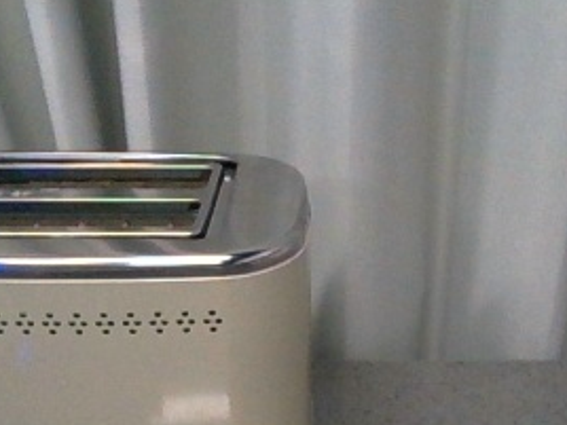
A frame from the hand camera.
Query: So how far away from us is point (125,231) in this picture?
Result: The depth is 43.1 cm.
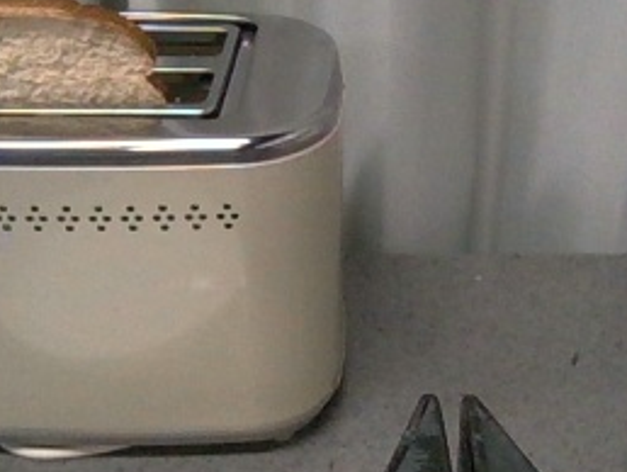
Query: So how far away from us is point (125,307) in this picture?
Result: The depth is 43.3 cm.
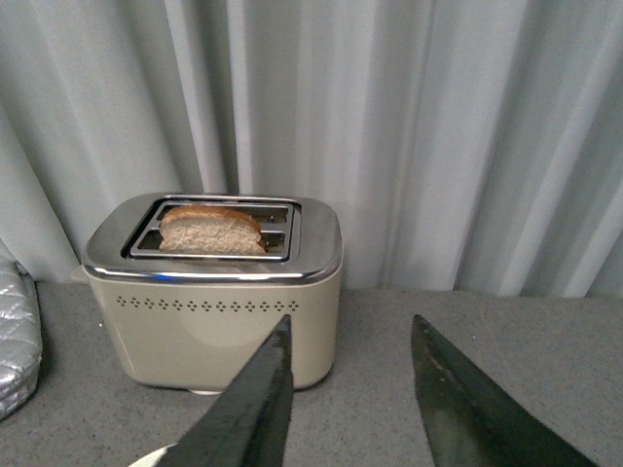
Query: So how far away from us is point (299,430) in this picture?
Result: The depth is 40.8 cm.
